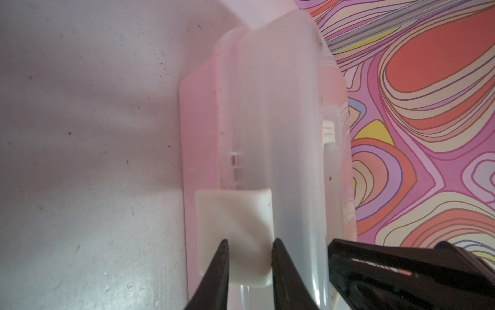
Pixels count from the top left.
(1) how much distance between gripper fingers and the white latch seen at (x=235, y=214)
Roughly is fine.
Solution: roughly 0.02 meters
